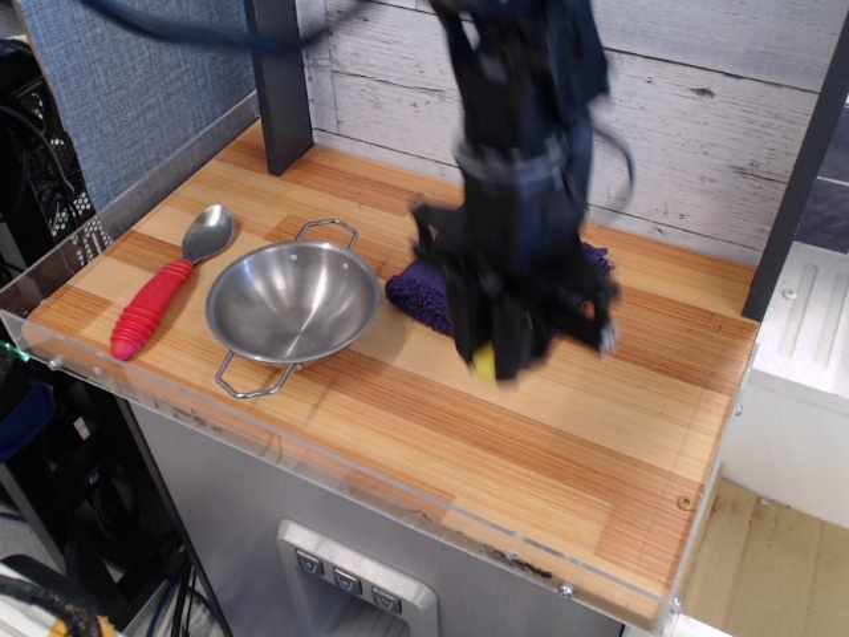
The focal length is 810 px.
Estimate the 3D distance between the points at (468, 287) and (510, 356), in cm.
3.3
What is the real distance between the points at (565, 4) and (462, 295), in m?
0.128
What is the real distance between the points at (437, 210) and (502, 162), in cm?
6.6
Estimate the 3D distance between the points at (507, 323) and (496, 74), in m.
0.100
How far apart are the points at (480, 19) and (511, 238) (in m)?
0.079
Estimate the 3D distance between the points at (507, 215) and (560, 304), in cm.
4.6
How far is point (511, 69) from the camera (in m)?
0.265
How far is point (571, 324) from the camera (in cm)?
31.3
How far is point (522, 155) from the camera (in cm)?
28.1
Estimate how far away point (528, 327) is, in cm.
32.2
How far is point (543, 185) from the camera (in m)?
0.299
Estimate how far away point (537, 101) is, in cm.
27.2
